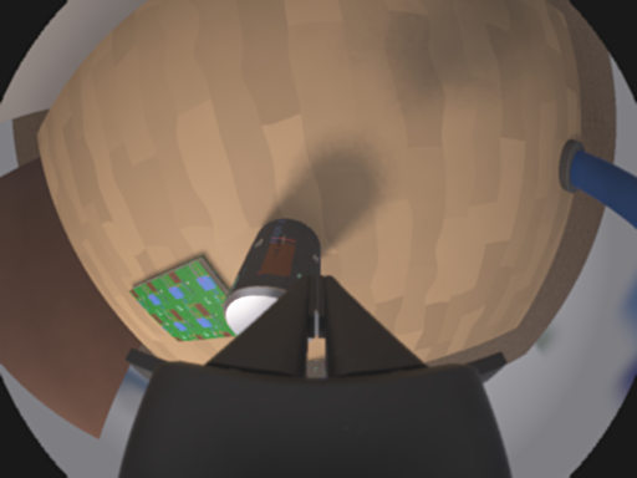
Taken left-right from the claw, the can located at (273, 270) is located 30 mm to the left.
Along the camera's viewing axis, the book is 275 mm out.
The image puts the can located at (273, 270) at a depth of 143 mm.
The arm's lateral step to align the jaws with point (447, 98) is 127 mm to the right.
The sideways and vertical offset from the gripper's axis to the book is 199 mm to the left and 156 mm down.
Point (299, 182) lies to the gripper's left.
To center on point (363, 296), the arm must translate right.
